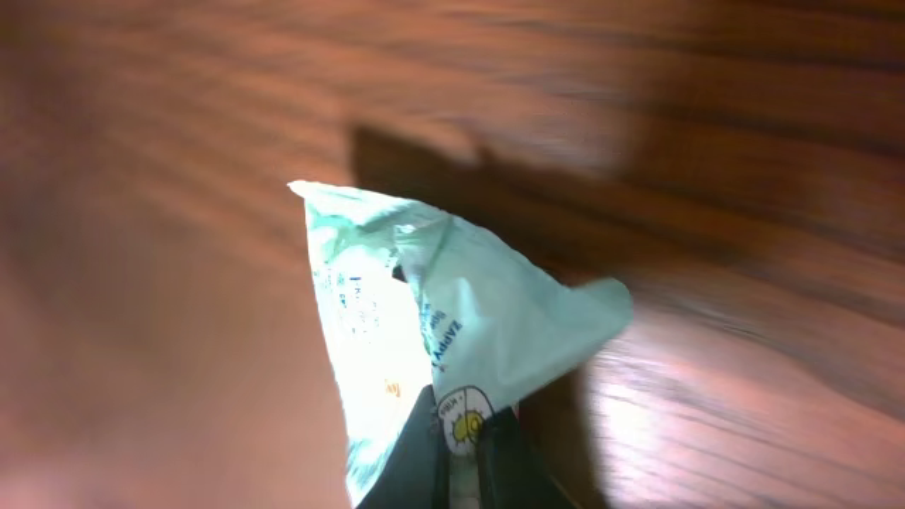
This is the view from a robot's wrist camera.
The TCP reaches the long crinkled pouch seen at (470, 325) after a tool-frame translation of 0.2 inches to the right, 0.9 inches up and 0.0 inches back.
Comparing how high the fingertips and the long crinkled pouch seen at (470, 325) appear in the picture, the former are lower.
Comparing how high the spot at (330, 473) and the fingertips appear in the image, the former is lower.
